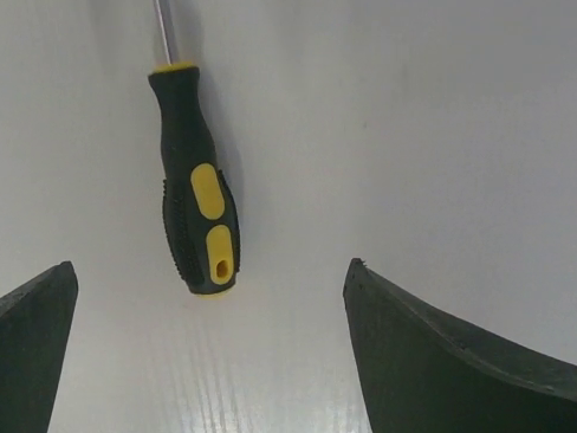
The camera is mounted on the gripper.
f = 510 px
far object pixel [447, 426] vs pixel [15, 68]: Pixel [15, 68]
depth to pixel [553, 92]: 19.0 centimetres
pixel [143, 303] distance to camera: 20.9 centimetres
